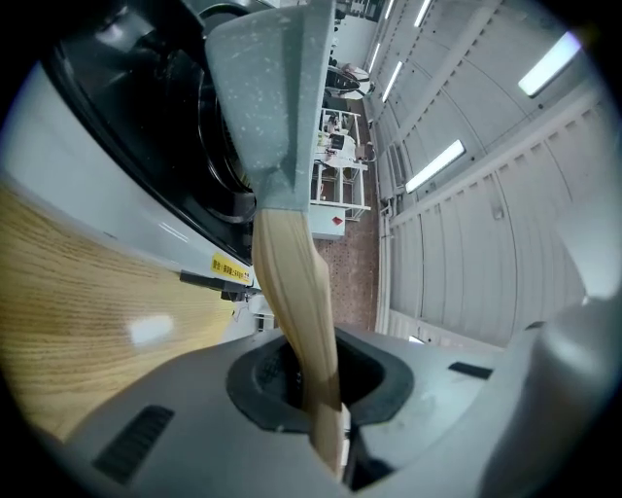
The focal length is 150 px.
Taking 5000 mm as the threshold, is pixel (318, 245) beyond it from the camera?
No.
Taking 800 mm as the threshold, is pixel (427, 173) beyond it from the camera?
Yes.
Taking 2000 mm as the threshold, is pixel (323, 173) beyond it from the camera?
Yes.
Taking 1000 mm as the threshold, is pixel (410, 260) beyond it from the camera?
Yes.
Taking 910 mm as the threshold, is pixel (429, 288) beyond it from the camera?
Yes.
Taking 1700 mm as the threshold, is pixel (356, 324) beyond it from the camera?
Yes.
